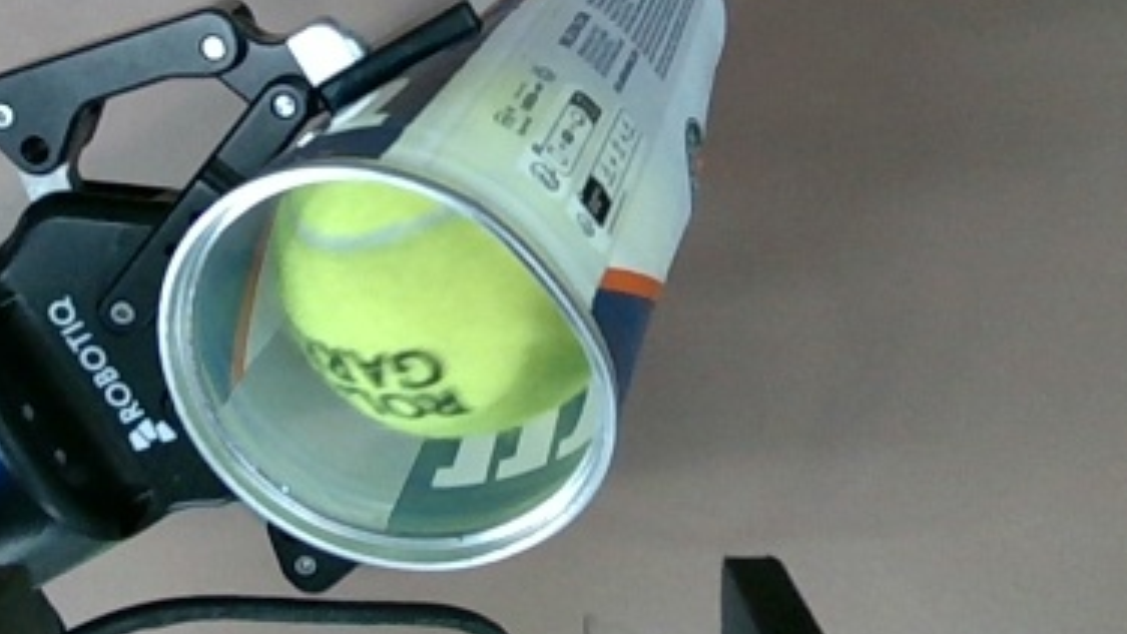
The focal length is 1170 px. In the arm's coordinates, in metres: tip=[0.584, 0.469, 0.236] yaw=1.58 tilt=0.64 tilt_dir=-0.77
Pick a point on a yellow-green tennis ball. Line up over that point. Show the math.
Yellow-green tennis ball: pixel (413, 310)
Where the gripper would land: (534, 352)
Gap right in the picture ≈ -0.021 m
Gap up in the picture ≈ 0.005 m
Picture right, in the arm's axes = (cos(yaw), sin(yaw)) = (cos(1.58), sin(1.58)) = (-0.009, 1.000)
Picture up, in the arm's axes = (-sin(yaw), cos(yaw)) = (-1.000, -0.009)
Move = gap right * picture right + gap up * picture up = -0.021 * (-0.009, 1.000) + 0.005 * (-1.000, -0.009) = (-0.005, -0.021) m
Target = tip + move = (0.584, 0.469) + (-0.005, -0.021) = (0.579, 0.448) m
Length of the move = sqrt((-0.005)^2 + (-0.021)^2) = 0.022 m
Lined up before moving (within 0.02 m)? 0.022 >= 0.02, so no
